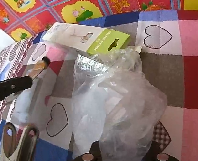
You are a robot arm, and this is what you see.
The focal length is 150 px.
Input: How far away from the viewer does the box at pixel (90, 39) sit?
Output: 8.8 inches
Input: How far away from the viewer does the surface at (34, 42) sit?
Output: 16.5 inches
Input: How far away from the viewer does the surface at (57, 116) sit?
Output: 9.0 inches
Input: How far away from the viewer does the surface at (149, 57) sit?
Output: 8.0 inches
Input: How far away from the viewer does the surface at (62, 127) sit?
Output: 8.4 inches
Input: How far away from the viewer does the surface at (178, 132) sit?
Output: 5.4 inches
